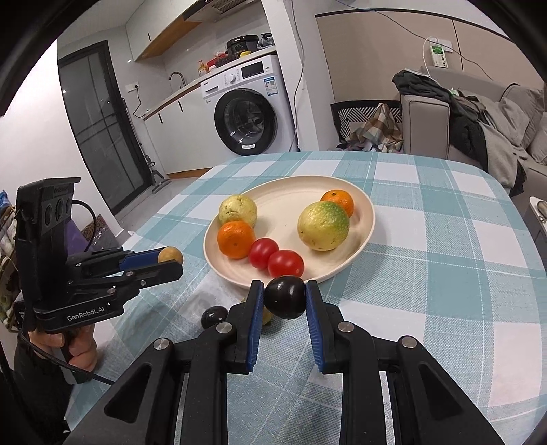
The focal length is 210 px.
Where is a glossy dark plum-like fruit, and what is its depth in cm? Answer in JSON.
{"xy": [284, 297], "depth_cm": 10.9}
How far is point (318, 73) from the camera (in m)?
1.02
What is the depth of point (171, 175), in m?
2.16
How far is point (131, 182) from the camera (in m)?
1.85
